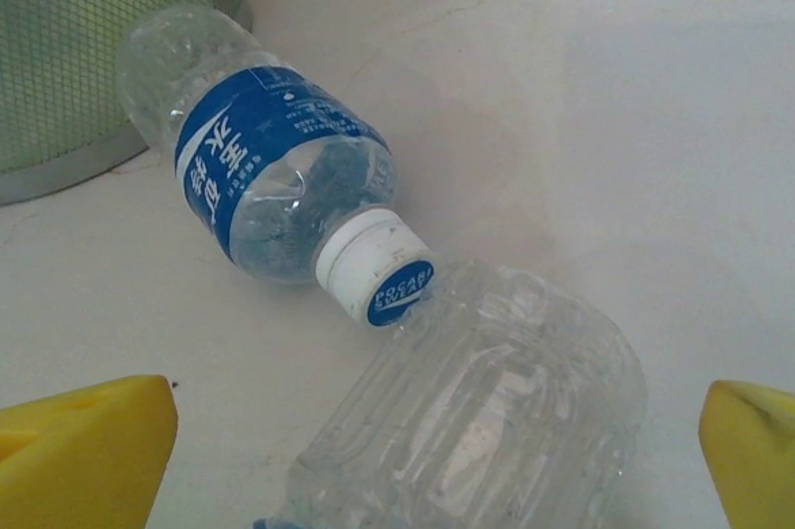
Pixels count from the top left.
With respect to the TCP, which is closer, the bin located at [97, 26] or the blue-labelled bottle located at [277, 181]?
the blue-labelled bottle
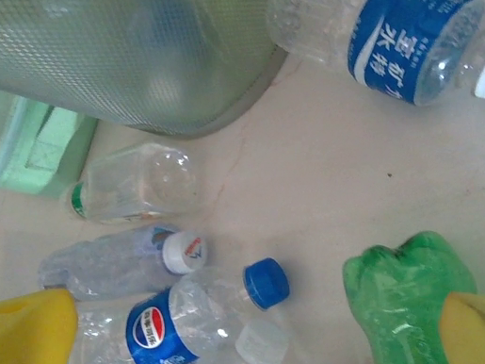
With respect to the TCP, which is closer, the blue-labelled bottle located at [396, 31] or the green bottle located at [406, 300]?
the green bottle
